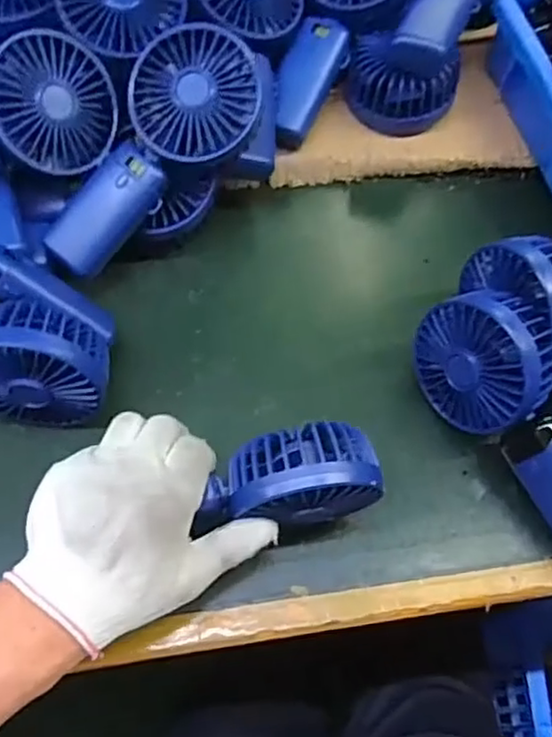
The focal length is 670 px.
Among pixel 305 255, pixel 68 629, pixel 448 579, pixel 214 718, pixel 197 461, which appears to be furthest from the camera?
pixel 214 718

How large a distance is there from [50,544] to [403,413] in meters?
0.25

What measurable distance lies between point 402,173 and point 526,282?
174mm

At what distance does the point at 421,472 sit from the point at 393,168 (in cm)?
25.9

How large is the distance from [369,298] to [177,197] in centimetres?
16.0

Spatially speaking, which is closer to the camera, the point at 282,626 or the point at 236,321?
the point at 282,626

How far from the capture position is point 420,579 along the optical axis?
1.360 feet

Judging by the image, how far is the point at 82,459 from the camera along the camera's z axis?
35.9 centimetres

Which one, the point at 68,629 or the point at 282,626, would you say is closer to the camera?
the point at 68,629

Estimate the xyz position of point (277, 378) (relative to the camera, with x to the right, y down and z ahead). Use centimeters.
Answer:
(0.1, 0.8, 47.3)

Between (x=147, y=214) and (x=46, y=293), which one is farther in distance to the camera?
(x=147, y=214)

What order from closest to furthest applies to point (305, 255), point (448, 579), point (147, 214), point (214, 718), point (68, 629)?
point (68, 629), point (448, 579), point (147, 214), point (305, 255), point (214, 718)

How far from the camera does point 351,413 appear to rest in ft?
1.52

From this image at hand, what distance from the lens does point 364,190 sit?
1.864 feet

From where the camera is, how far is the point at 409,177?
57.5 centimetres

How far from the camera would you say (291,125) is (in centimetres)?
53.2

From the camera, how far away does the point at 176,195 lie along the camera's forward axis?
1.601 feet

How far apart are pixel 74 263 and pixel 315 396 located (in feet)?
0.62

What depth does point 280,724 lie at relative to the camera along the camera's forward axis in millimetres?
621

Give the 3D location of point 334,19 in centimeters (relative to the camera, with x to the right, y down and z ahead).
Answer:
(4.4, -26.6, 54.4)

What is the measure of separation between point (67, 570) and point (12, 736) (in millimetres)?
368

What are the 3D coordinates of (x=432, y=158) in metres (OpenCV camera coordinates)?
(0.125, -0.167, 0.566)

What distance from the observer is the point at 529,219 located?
55.0 cm
